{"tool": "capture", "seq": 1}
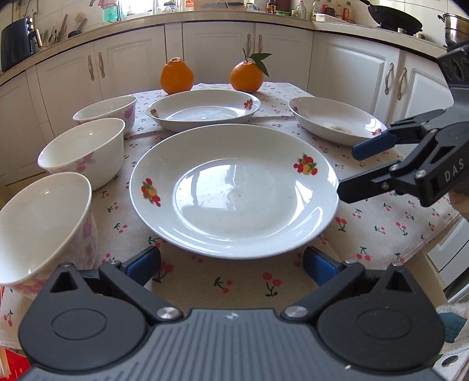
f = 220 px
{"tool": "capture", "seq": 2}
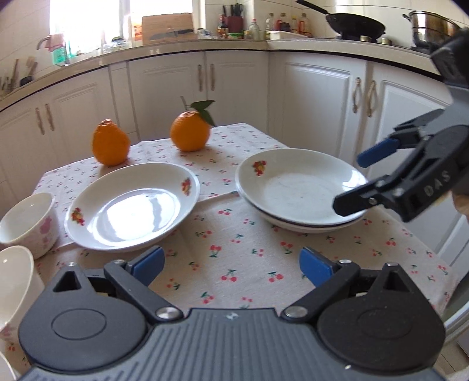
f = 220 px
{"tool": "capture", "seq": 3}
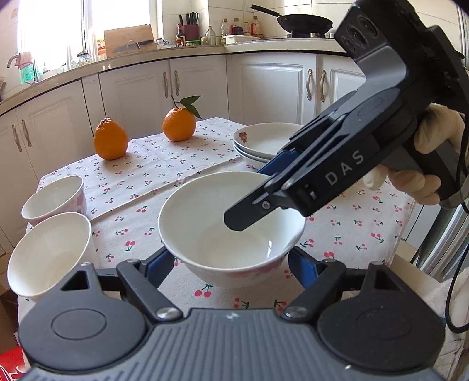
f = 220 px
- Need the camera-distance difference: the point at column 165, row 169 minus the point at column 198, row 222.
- 7.5 inches behind.
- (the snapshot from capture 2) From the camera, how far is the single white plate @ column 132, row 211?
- Estimated at 10.8 inches.
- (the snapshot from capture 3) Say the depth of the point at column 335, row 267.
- Looks like 3.6 inches.
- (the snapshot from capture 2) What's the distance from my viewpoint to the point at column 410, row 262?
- The depth is 7.3 inches.
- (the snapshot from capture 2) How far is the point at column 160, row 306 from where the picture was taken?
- 2.4 inches.
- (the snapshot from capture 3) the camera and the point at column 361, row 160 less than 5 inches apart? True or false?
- true
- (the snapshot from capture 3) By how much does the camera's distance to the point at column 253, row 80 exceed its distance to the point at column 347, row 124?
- I'd say 38.5 inches.
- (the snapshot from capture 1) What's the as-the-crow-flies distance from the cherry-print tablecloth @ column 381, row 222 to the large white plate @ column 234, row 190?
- It comes to 5.9 inches.
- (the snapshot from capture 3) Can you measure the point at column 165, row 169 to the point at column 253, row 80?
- Looks like 37.1 inches.
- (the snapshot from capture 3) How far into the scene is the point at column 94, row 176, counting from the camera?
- Roughly 14.8 inches.
